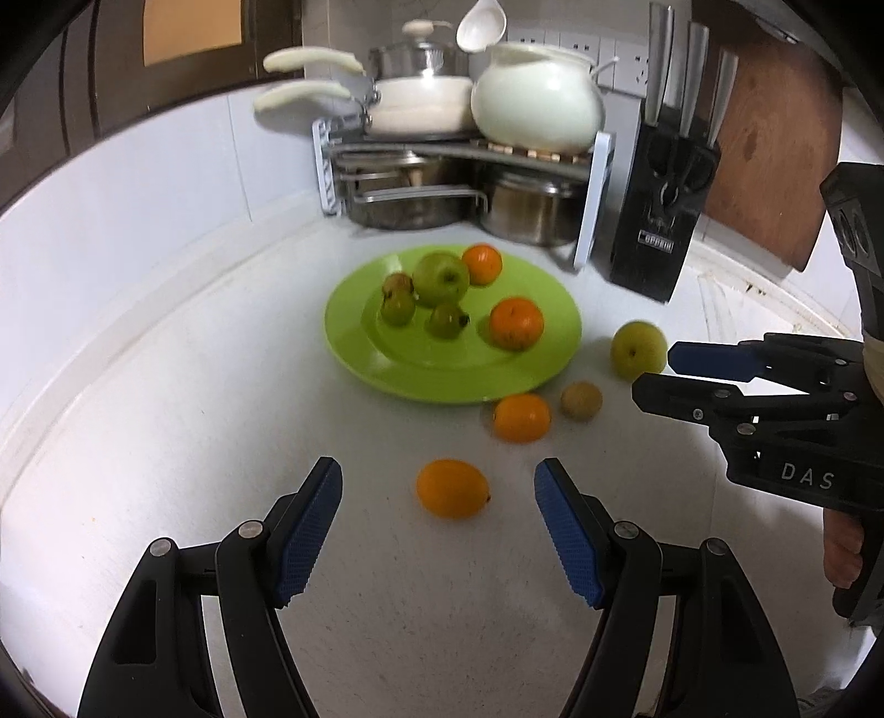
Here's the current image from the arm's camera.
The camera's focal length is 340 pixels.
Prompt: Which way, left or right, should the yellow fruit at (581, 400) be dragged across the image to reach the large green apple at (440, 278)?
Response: left

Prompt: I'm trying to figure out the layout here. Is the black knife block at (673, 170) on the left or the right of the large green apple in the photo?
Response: right

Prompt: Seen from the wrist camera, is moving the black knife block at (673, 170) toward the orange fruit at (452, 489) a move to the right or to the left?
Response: left

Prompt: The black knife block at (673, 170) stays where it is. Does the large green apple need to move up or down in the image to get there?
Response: up

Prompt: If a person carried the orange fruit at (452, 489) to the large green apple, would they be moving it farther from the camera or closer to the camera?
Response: farther

